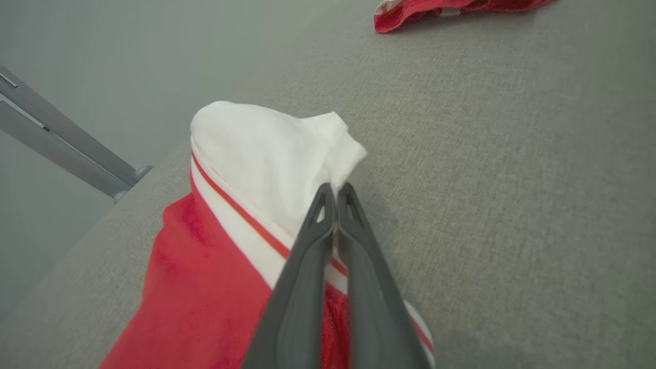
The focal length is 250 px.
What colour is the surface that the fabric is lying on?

Grey

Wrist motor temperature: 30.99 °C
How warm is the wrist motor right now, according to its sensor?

30.99 °C

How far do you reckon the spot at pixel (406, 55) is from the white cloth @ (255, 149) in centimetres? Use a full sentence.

The segment joining the spot at pixel (406, 55) and the white cloth @ (255, 149) has a length of 18.6 centimetres.

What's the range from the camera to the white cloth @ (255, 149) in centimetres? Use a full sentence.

The range from the camera to the white cloth @ (255, 149) is 14.2 centimetres.

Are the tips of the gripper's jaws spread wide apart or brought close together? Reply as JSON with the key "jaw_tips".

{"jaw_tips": "close together"}

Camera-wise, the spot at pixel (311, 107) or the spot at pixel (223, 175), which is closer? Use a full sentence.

When the spot at pixel (311, 107) and the spot at pixel (223, 175) are compared by distance to the camera, the closer is the spot at pixel (223, 175).

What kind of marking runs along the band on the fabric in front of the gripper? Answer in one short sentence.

A thin red stripe runs along a white band.

